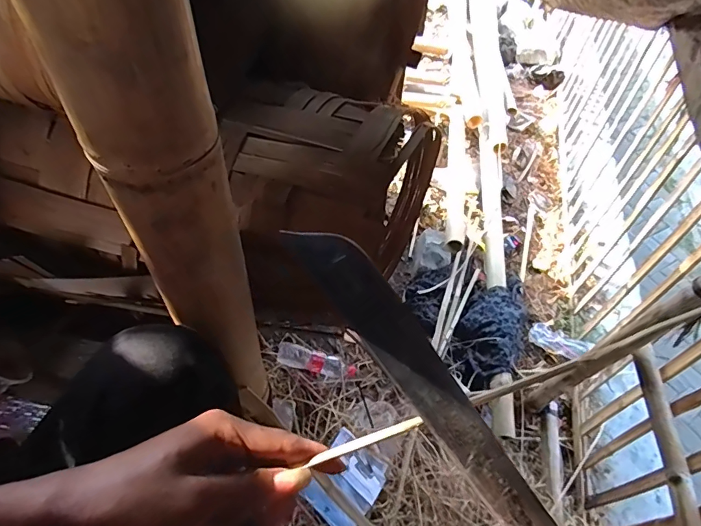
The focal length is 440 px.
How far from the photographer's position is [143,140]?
258mm

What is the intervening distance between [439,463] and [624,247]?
31.99 inches

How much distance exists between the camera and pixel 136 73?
0.232 meters

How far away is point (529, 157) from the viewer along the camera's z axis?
1.967 m

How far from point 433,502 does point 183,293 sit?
0.938 m

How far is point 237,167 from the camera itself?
50.8cm

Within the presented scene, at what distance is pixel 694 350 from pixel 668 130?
0.654 metres

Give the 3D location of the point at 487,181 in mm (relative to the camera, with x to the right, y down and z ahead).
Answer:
(551, -329, 1774)

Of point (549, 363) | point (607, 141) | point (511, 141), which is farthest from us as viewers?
point (511, 141)

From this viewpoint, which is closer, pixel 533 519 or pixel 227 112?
pixel 533 519

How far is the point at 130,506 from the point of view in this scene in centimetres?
22.8

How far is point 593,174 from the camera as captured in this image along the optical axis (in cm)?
168.8

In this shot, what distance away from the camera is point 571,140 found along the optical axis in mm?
2020

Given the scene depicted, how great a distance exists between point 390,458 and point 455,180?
1.130 meters

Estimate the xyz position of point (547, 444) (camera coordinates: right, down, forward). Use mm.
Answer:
(532, 490, 1187)

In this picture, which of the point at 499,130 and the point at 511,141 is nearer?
the point at 499,130

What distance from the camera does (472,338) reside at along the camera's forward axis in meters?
1.326

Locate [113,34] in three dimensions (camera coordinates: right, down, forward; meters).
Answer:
(-0.115, -0.112, 0.214)

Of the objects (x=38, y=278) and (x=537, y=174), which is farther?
(x=537, y=174)

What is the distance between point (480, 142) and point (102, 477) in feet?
6.147

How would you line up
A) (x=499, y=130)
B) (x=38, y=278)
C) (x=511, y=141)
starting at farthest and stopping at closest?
(x=511, y=141)
(x=499, y=130)
(x=38, y=278)

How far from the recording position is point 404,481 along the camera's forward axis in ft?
3.537

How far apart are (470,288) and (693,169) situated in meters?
0.673
